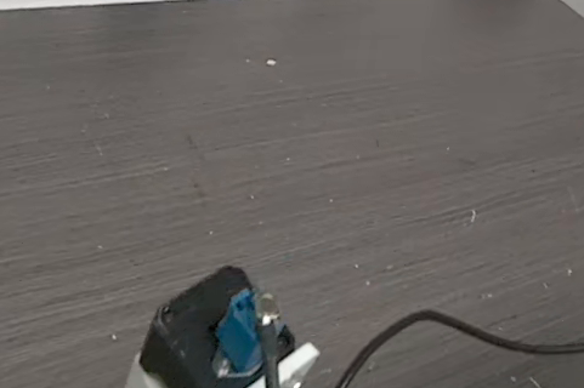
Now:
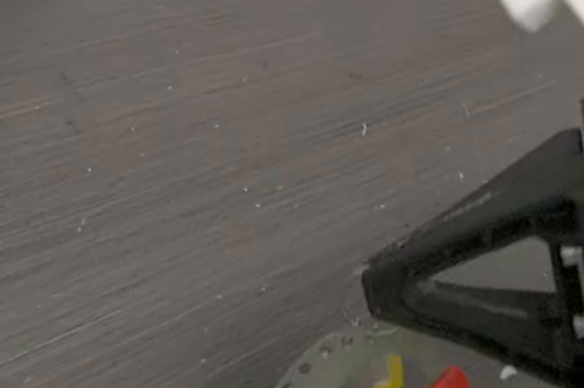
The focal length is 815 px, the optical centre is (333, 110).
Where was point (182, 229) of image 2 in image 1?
[296, 300]
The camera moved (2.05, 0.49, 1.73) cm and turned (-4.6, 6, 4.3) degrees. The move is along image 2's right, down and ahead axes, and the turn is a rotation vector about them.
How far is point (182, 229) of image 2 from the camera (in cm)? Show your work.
Same point in image 1: (296, 300)
Lens distortion: small, but non-square pixels can throw off triangulation
Depth by eye ~ 45.7 cm
